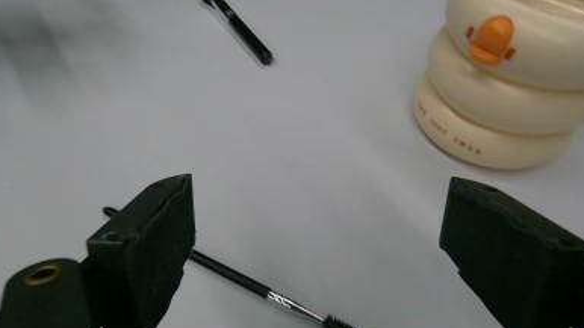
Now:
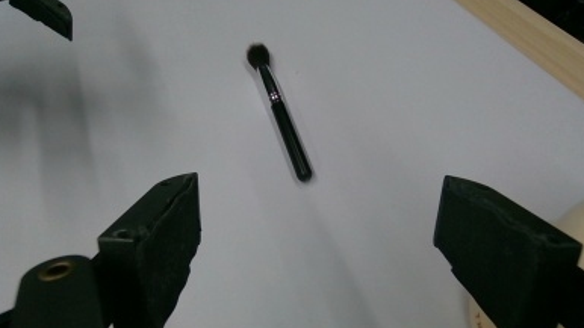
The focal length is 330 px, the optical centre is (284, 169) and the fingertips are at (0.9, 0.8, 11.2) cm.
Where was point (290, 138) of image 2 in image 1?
[249, 36]
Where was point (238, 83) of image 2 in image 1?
[195, 13]
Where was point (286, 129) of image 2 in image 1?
[244, 31]
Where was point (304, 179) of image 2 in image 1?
[266, 60]
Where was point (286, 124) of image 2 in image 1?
[244, 29]
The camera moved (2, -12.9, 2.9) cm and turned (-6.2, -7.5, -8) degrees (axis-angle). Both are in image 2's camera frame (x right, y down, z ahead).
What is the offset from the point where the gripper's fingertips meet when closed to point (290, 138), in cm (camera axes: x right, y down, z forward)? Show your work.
In image 1: (249, 36)
Lens distortion: small
Corrected for the turn = (249, 36) rotated by (6.2, 7.5, 8) degrees = (314, -8)
Disparity in y = -8 − 138 = -146 px
Pixels from centre = -8 − 169 = -177 px
Depth = (focal length × move down − pixels from centre × move ahead) / disparity = (330 × (-12.9) − (-177) × 2.9) / (-146) = (-4257 − (-513.3)) / (-146) = -3743.7 / (-146) = 25.6 cm
Right of the camera = (x − centre x) × depth / focal length = (290 − 284) × 25.6 / 330 = 0.5 cm
Down from the camera = (y − centre y) × depth / focal length = (138 − 169) × 25.6 / 330 = -2.4 cm
Offset = (right, down, depth) − fingertips = (0.5, -2.4, 25.6) − (0.9, 0.8, 11.2) = (-0.4, -3.2, 14.4) cm
Between the fingers? no
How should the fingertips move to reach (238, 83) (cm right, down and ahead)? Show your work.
In image 1: (195, 13)
Lens distortion: small
Corrected for the turn = (195, 13) rotated by (6.2, 7.5, 8) degrees = (262, -37)
Disparity in y = -37 − 83 = -120 px
Pixels from centre = -37 − 169 = -206 px
Depth = (focal length × move down − pixels from centre × move ahead) / disparity = (330 × (-12.9) − (-206) × 2.9) / (-120) = (-4257 − (-597.4)) / (-120) = -3659.6 / (-120) = 30.5 cm
Right of the camera = (x − centre x) × depth / focal length = (238 − 284) × 30.5 / 330 = -4.3 cm
Down from the camera = (y − centre y) × depth / focal length = (83 − 169) × 30.5 / 330 = -7.9 cm
Offset = (right, down, depth) − fingertips = (-4.3, -7.9, 30.5) − (0.9, 0.8, 11.2) = (-5.2, -8.7, 19.3) cm
Between the fingers? no
